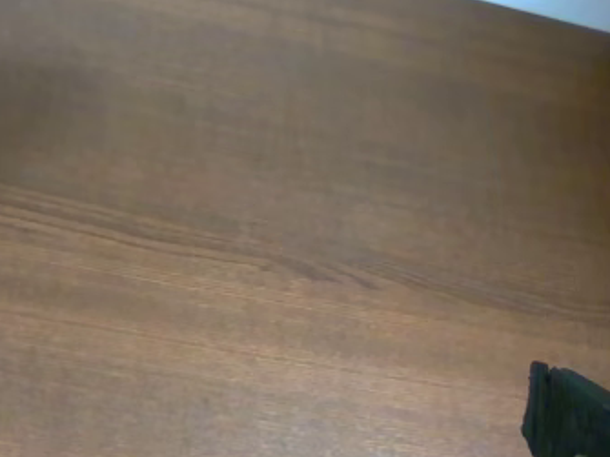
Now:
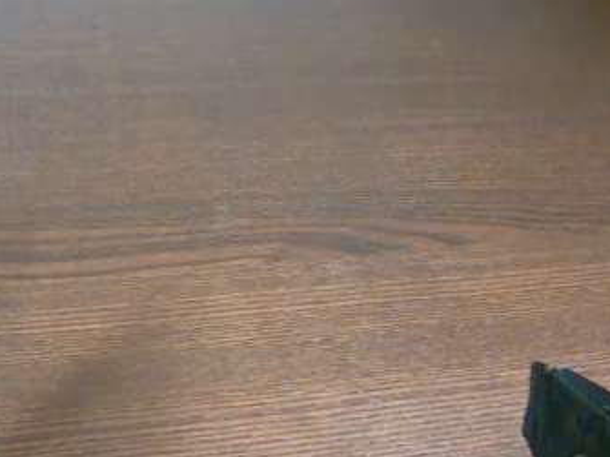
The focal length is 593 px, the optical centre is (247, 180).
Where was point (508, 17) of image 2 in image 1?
[485, 123]
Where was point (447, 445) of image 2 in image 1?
[316, 392]
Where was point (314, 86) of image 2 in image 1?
[326, 152]
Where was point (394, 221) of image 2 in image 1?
[339, 263]
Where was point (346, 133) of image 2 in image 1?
[334, 195]
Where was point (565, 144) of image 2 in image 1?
[468, 239]
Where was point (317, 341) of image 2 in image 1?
[272, 322]
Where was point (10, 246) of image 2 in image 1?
[124, 223]
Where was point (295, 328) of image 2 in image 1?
[263, 312]
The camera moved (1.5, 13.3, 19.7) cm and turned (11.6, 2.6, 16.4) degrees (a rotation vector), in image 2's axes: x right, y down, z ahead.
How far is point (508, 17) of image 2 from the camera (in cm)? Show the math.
Match in image 1: (485, 123)
Lens distortion: small
Without the rotation = (485, 123) rotated by (-11.6, -2.6, -16.4) degrees = (444, 182)
Shift in y = 182 − 17 = 165 px
Pixels from centre = 182 − 180 = 2 px
Depth = (focal length × move down − pixels from centre × move ahead) / shift = (593 × 13.3 − 2 × 19.7) / 165 = (7886.9 − 39.4) / 165 = 7847.5 / 165 = 47.6 cm
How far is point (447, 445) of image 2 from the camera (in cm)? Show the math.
Match in image 1: (316, 392)
Lens distortion: small
Without the rotation = (316, 392) rotated by (-11.6, -2.6, -16.4) degrees = (375, 508)
Shift in x = 375 − 447 = -72 px
Pixels from centre = 375 − 247 = 128 px
Depth = (focal length × move right − pixels from centre × move ahead) / shift = (593 × 1.5 − 128 × 19.7) / (-72) = (889.5 − 2521.6) / (-72) = -1632.1 / (-72) = 22.7 cm
